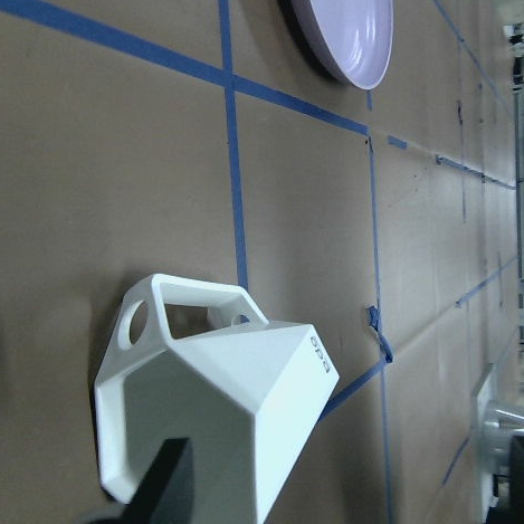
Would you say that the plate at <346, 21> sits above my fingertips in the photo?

Yes.

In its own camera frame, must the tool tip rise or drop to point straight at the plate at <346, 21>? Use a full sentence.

In the wrist camera frame, the gripper points at the plate at <346, 21> by going up.

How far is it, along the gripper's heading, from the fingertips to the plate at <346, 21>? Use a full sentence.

The forward distance from the fingertips along the gripper's pointing direction to the plate at <346, 21> is 32.6 cm.

